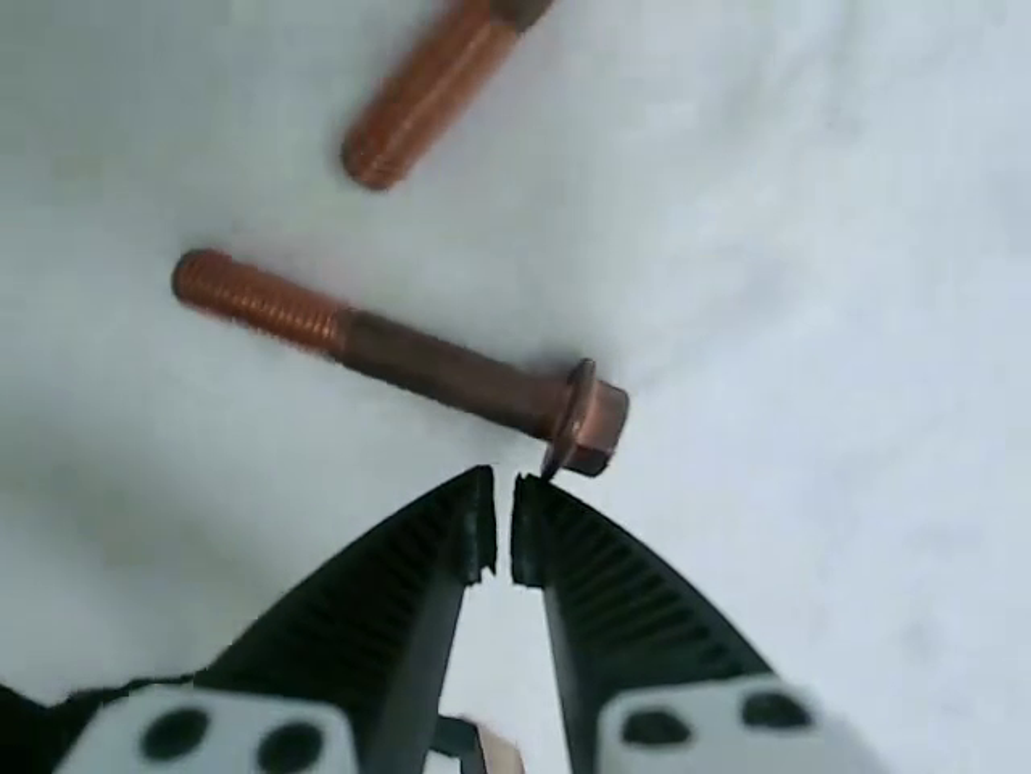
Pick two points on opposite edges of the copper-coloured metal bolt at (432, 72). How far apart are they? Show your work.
Real span: about 1.1 cm
Endpoints: (411, 53), (468, 103)
Span in pixels = sqrt((468 - 411)^2 + (103 - 53)^2) = 76 px
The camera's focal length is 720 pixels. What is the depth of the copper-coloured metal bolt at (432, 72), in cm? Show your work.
Depth = focal length * real span / span in pixels = 720 * 1.1 / 76 = 10.4 cm
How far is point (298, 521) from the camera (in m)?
0.16
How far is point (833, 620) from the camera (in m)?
0.16
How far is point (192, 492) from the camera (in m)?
0.16
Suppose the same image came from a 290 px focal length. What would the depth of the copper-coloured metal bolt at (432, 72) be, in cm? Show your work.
Depth = focal length * real span / span in pixels = 290 * 1.1 / 76 = 4.2 cm
